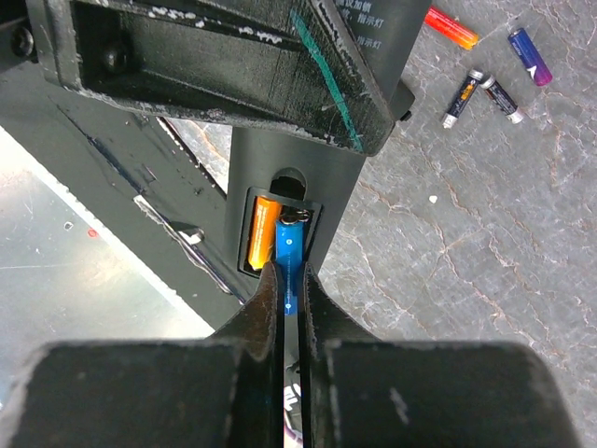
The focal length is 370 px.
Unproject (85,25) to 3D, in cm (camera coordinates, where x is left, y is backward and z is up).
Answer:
(4.6, -7.8, 4.3)

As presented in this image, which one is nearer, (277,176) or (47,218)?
(277,176)

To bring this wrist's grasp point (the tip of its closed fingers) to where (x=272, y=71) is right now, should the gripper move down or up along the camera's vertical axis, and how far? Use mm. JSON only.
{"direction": "up", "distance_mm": 57}

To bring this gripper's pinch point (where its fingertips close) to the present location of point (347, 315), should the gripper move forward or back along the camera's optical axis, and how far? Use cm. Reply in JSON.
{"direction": "back", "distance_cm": 5.9}

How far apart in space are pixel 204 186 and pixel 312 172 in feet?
0.717

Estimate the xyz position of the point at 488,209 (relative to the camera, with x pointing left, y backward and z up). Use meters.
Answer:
(-0.167, -0.315, 0.013)

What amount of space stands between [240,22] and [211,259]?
29.5 cm

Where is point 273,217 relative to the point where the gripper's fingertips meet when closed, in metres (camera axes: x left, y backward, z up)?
(0.006, 0.015, 0.021)

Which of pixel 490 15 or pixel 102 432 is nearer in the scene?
pixel 102 432

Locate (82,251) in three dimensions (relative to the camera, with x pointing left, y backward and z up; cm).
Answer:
(21.3, -35.9, -2.7)

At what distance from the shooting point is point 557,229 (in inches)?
12.64

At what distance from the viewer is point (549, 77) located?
0.251 metres

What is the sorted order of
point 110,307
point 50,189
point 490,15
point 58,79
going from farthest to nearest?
1. point 110,307
2. point 50,189
3. point 490,15
4. point 58,79

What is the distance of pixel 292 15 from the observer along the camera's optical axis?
3.21 inches

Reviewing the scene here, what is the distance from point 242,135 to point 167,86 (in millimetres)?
29

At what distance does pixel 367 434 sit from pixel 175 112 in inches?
3.31

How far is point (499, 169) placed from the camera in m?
0.296

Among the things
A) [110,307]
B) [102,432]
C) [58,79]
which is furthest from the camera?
[110,307]

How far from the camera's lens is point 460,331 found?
0.390m

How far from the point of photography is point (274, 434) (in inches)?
2.68

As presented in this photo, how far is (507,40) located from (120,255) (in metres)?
0.373

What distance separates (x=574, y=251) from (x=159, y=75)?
0.381 meters

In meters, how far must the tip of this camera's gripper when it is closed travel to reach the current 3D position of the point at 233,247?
0.025

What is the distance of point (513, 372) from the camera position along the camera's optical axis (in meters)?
0.033

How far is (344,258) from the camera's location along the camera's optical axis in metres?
0.349

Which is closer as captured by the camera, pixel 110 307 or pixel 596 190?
pixel 596 190

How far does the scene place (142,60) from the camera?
0.094m
